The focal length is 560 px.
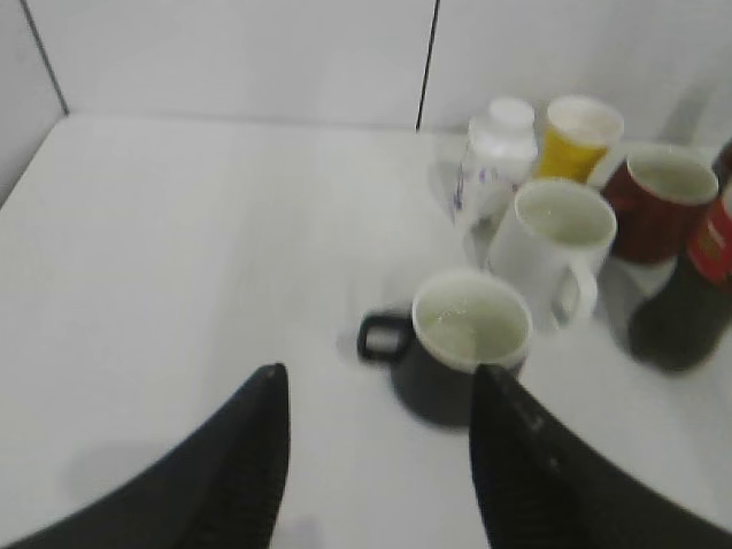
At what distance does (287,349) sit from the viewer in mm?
444

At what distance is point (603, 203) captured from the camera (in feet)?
1.480

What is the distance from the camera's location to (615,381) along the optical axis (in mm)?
445

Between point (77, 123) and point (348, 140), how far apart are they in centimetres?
29.2

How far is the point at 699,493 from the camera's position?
15.43 inches

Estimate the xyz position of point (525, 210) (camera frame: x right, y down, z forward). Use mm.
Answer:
(132, -53, 468)

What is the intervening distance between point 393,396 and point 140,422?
0.178 metres

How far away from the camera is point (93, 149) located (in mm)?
582

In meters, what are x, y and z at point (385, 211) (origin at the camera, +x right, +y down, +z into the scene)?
(0.019, -0.062, 0.555)

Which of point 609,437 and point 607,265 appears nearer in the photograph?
point 609,437

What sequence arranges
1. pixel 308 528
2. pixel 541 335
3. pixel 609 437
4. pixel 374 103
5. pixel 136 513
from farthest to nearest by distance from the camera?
pixel 374 103 → pixel 541 335 → pixel 609 437 → pixel 308 528 → pixel 136 513

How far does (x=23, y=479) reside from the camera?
36.7cm

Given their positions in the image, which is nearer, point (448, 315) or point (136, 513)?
point (136, 513)

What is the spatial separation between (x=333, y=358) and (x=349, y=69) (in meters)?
0.321

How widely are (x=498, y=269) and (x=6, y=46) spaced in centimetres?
48.6

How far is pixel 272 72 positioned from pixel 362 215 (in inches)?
7.41

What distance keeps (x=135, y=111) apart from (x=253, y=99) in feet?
0.440

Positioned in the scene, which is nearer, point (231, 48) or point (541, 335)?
point (541, 335)

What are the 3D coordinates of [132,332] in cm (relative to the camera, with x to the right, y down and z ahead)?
(-18.1, 4.5, 44.3)

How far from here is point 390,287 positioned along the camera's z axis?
1.616 feet

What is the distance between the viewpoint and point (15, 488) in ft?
1.191

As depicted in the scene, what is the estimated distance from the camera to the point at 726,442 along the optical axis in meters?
0.417

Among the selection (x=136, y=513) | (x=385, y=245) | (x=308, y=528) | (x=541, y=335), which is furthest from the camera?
(x=385, y=245)
